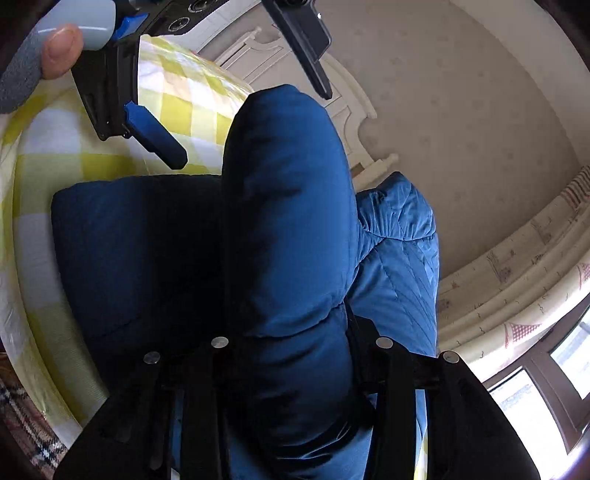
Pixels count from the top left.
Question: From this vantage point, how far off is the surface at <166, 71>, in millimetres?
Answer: 217 millimetres.

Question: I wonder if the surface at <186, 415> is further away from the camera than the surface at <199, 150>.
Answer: No.

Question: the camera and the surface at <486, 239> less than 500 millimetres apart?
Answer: No.

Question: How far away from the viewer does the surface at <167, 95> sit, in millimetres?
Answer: 213 millimetres.

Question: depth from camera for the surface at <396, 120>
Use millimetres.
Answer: 1083 millimetres.

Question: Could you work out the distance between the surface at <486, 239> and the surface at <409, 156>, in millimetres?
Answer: 686 millimetres.

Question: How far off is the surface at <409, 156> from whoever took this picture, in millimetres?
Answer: 1100 millimetres.

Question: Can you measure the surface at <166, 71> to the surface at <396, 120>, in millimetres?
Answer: 1245 millimetres.

